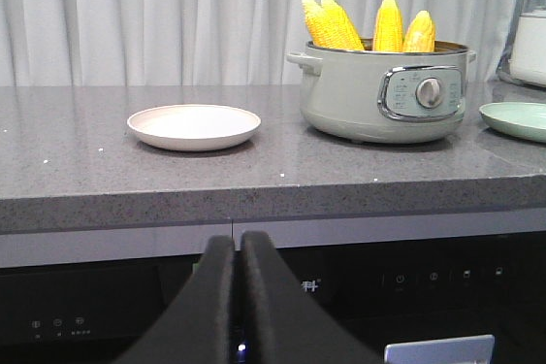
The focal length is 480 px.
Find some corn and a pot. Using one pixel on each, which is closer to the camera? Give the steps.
Corn: pixel (388, 26), depth ≈ 80.0 cm
Pot: pixel (369, 96), depth ≈ 65.3 cm
Comparison: 65.3 < 80.0
Closer: pot
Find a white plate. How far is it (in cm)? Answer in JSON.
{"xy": [188, 126], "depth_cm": 76.1}
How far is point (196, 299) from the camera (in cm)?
8.6
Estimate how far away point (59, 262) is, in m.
0.547
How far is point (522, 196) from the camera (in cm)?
60.0
